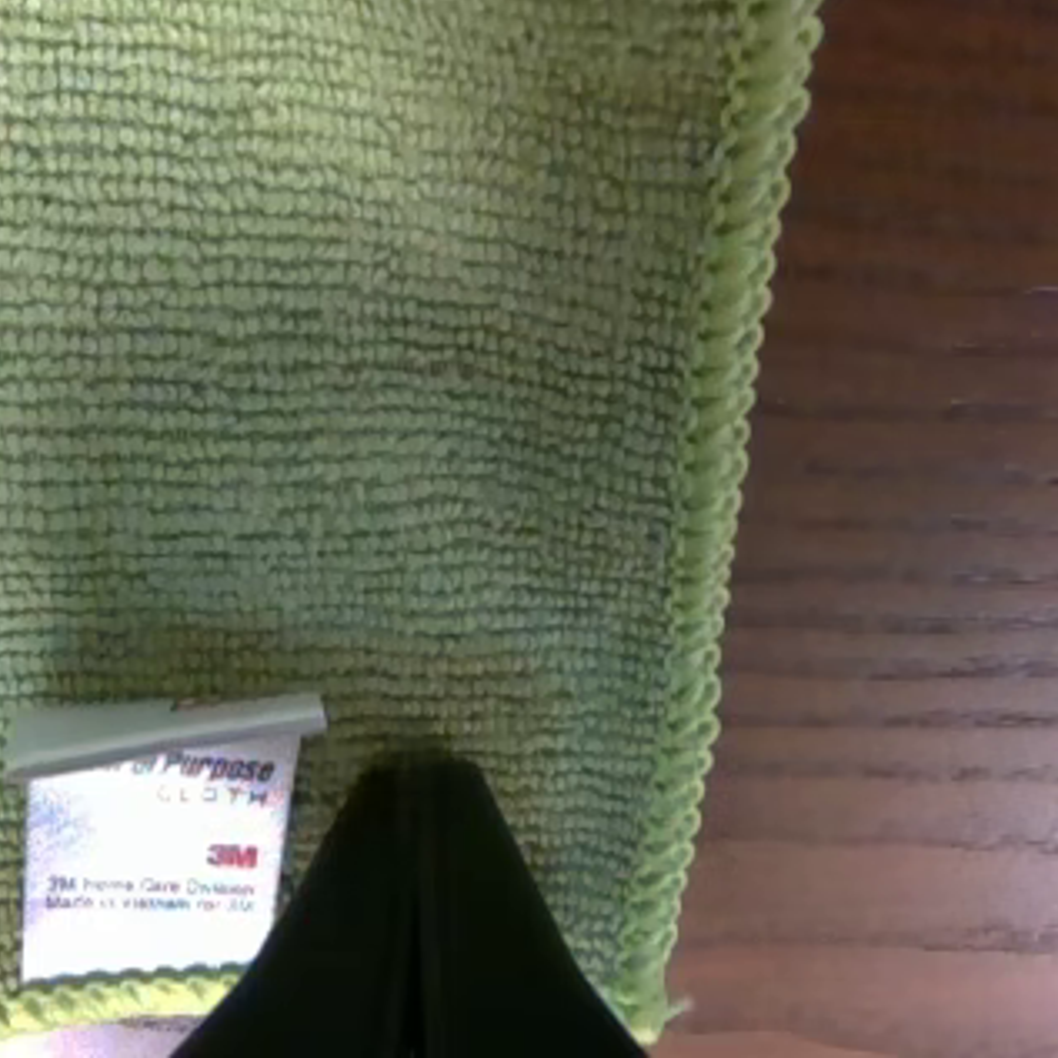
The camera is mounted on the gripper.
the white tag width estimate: 2.1 centimetres
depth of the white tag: 8.8 centimetres
